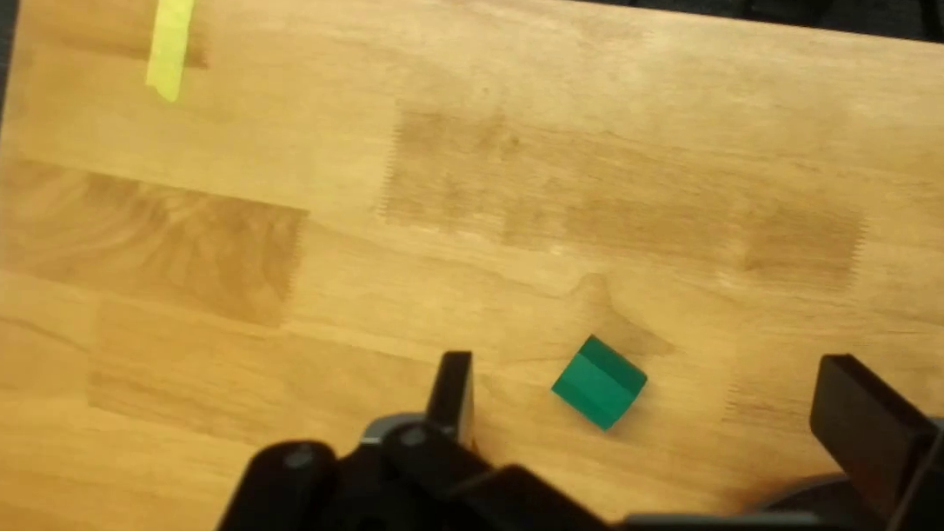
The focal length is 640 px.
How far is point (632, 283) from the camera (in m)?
0.365
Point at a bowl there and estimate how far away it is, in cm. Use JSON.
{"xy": [801, 496], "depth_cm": 34.2}
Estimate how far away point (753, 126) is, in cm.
35.6
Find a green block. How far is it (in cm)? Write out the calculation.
Pixel: (599, 382)
Endpoints: (569, 361), (630, 407)
Span in pixels = sqrt((630 - 569)**2 + (407 - 361)**2) = 76 px
Actual span ~ 3.9 cm
Depth = focal length * actual span / span in pixels = 640 * 3.9 / 76 = 32.8 cm
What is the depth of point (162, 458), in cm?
41.4
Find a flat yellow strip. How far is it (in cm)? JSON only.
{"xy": [170, 41], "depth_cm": 41.0}
